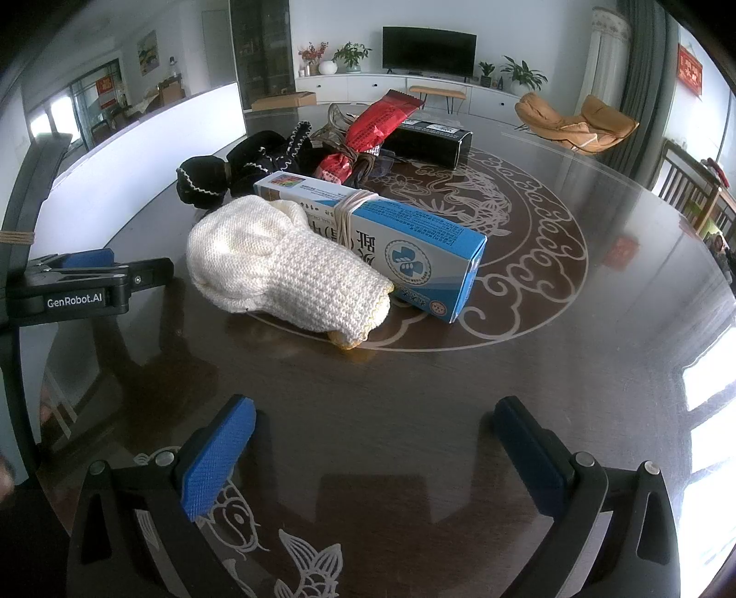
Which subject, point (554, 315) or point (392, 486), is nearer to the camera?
point (392, 486)

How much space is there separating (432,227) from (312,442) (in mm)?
108

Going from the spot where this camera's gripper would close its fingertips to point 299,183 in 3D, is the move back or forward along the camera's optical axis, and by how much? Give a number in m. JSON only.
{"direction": "forward", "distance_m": 0.029}

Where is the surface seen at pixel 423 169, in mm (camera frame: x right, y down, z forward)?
(49, -139, 240)

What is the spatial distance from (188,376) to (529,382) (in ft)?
0.547

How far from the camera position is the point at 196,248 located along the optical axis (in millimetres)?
118

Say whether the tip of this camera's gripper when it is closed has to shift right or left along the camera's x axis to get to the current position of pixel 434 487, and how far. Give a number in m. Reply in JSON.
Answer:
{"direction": "right", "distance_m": 0.023}

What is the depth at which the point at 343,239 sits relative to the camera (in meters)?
0.148

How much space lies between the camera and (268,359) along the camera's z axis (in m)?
0.128

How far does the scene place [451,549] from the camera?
0.249ft

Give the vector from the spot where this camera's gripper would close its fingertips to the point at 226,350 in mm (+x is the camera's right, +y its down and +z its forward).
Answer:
(-75, -20, 2)

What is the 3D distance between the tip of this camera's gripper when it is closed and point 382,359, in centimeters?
1.8

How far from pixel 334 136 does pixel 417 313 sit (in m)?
0.175

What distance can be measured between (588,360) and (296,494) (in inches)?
6.13

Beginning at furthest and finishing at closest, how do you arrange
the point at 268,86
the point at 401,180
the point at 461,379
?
the point at 268,86, the point at 401,180, the point at 461,379

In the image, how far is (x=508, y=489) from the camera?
89 millimetres

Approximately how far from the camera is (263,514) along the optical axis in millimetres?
85

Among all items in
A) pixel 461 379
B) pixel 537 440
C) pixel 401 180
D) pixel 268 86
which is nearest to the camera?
pixel 537 440

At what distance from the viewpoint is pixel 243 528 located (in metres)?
0.080

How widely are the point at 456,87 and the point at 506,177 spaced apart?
8.557 feet

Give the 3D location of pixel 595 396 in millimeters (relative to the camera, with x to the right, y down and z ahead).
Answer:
(114, 41, 109)

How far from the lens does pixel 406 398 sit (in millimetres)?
116

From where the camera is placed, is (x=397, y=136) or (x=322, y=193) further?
(x=397, y=136)

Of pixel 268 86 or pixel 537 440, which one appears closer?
pixel 537 440

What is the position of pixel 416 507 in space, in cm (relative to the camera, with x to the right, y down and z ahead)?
(1.7, 7.1, 8.8)

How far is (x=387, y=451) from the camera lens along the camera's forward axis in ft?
0.336

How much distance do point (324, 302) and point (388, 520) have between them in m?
0.093
